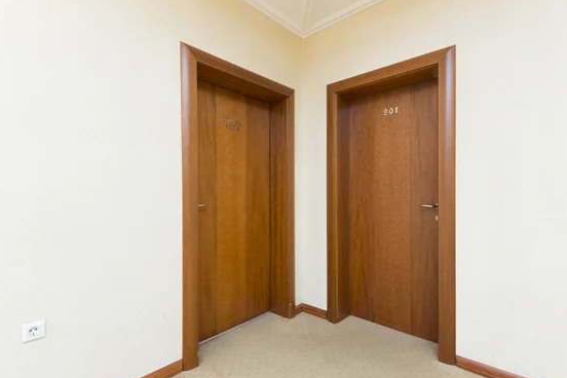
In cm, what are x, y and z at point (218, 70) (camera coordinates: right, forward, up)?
(-48, 209, 87)

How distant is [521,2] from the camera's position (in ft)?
5.41

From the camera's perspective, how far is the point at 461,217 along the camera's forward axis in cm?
188

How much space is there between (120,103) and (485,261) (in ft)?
7.87

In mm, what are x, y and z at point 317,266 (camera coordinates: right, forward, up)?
(324, 2692, -729)

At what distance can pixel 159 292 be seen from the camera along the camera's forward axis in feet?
5.87

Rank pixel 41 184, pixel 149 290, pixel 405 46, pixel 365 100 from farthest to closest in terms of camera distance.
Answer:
1. pixel 365 100
2. pixel 405 46
3. pixel 149 290
4. pixel 41 184

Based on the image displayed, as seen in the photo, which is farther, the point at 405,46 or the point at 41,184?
the point at 405,46

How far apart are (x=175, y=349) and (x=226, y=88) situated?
198cm

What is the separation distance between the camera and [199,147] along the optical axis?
223cm

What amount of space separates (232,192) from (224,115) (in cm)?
66

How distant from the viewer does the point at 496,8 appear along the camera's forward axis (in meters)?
1.73

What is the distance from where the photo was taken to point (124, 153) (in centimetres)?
164

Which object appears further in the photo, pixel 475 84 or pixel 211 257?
pixel 211 257

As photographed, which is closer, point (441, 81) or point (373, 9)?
point (441, 81)

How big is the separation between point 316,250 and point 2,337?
2105mm

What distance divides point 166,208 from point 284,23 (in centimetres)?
194

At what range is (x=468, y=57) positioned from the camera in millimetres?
1839

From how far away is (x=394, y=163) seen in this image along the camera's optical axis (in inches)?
94.7

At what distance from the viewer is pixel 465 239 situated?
6.12ft

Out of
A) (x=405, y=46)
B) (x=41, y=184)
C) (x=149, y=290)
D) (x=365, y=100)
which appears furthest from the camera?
(x=365, y=100)

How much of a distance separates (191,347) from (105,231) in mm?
949

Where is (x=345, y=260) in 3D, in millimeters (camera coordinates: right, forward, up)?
(580, 2662, -664)
